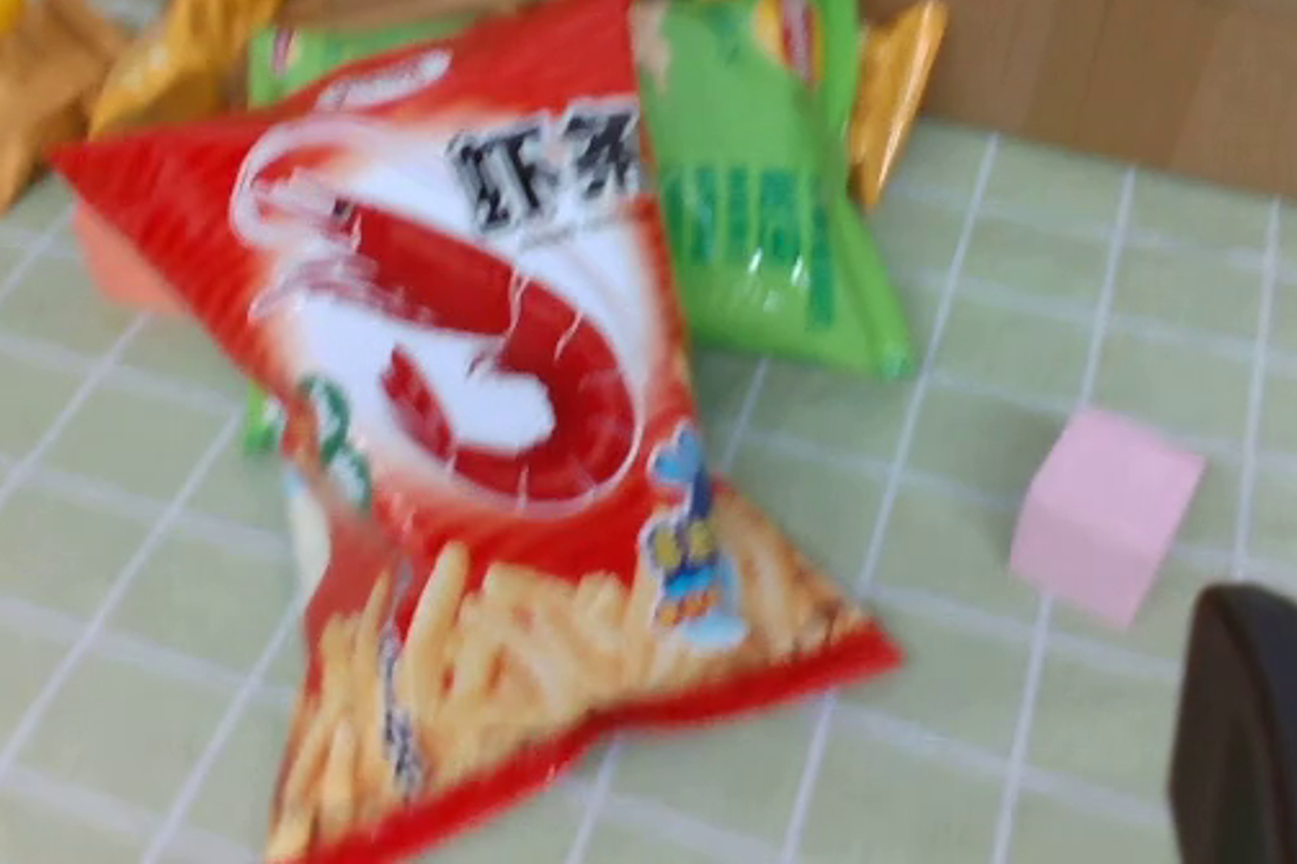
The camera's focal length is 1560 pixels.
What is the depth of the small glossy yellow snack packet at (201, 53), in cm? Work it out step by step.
Actual size ~ 3.1 cm
Opposite edges: (161, 20), (235, 80)
Size in the image = sqrt((235 - 161)**2 + (80 - 20)**2) = 95 px
Distance from the camera = focal length * actual size / size in the image = 1560 * 3.1 / 95 = 50.9 cm
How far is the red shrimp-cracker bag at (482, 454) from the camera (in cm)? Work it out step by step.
Actual size ~ 18.4 cm
Opposite edges: (354, 66), (582, 752)
Size in the image = sqrt((582 - 354)**2 + (752 - 66)**2) = 723 px
Distance from the camera = focal length * actual size / size in the image = 1560 * 18.4 / 723 = 39.7 cm
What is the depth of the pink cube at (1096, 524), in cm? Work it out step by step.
Actual size ~ 5.2 cm
Opposite edges: (1060, 597), (1144, 429)
Size in the image = sqrt((1144 - 1060)**2 + (597 - 429)**2) = 188 px
Distance from the camera = focal length * actual size / size in the image = 1560 * 5.2 / 188 = 43.1 cm
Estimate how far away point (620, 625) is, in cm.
37.0
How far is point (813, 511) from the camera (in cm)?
45.5
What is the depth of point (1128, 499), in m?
0.416
